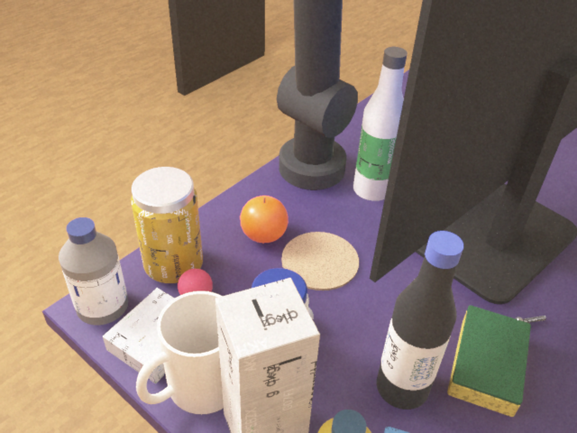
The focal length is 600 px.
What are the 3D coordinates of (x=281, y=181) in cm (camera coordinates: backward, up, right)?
(-93.9, 5.4, -1.1)

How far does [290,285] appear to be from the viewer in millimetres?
528

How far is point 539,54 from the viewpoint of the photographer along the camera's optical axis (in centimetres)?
62.0

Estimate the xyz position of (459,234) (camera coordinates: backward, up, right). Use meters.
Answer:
(-0.852, -0.025, 0.243)

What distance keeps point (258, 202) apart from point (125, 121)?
66.66 inches

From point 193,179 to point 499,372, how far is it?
5.199ft

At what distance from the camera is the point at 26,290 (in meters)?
1.721

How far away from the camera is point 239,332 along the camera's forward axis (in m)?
0.490

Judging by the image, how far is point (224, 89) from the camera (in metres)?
2.551

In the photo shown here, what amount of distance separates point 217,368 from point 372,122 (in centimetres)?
40.7

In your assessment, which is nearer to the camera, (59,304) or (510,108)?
(510,108)

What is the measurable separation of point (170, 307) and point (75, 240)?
5.26 inches

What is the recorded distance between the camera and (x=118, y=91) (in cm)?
251.2

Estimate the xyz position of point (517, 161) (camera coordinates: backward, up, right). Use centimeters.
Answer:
(-74.1, 6.9, 28.3)

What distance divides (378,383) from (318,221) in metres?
0.278

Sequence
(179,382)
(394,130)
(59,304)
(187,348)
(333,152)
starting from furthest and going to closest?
1. (333,152)
2. (394,130)
3. (59,304)
4. (187,348)
5. (179,382)

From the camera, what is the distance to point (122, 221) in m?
1.942

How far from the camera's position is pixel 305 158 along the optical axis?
912 millimetres

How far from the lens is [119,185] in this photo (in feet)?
6.797

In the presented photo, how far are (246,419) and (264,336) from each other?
10.2 centimetres

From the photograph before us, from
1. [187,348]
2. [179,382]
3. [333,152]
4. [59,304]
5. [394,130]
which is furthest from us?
[333,152]

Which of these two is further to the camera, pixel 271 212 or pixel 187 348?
pixel 271 212

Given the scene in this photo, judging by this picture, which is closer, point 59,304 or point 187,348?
point 187,348
